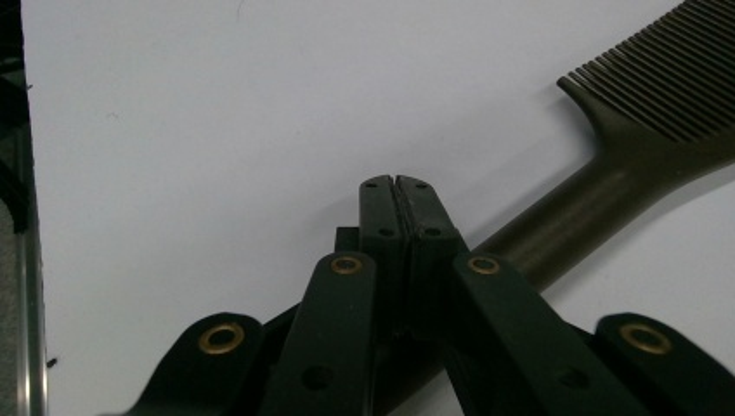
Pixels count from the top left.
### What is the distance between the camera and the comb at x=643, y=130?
3.7 in

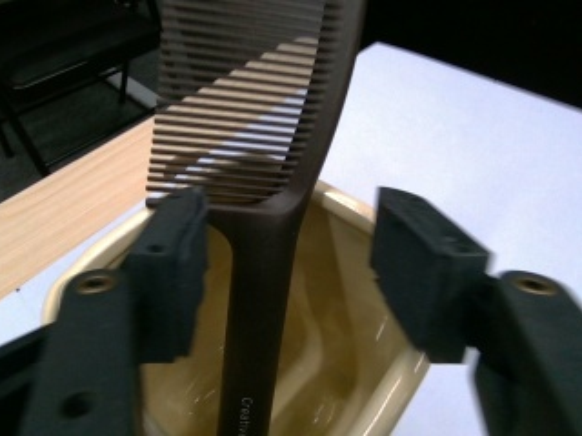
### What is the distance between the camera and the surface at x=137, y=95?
55.5 in

